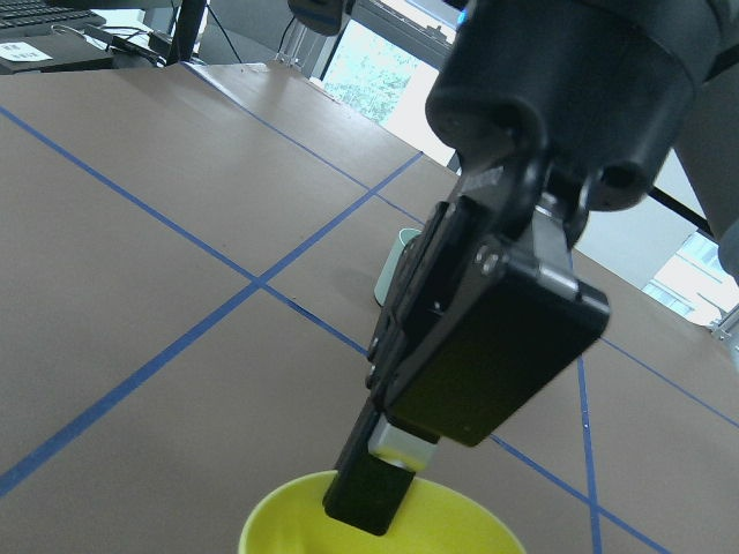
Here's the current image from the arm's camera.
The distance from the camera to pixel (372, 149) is 43in.
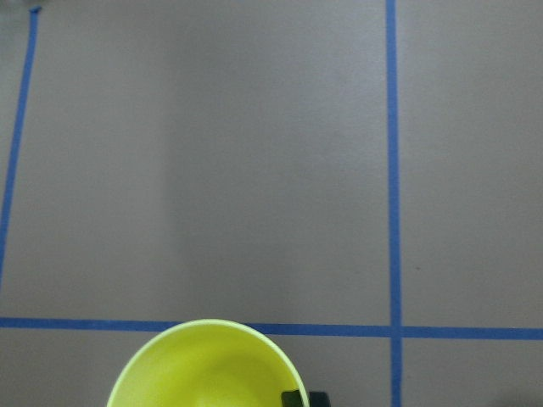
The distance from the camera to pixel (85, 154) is 16in.
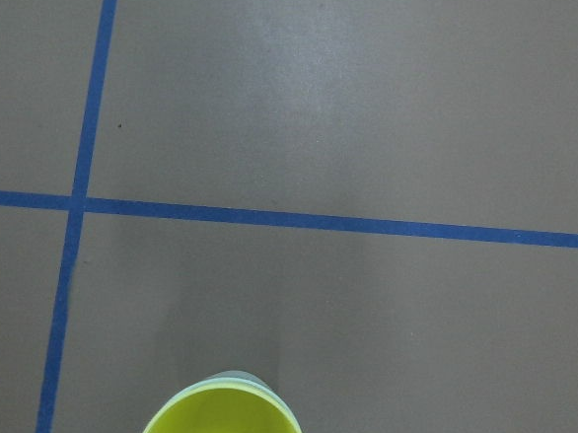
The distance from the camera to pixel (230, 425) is 11in.
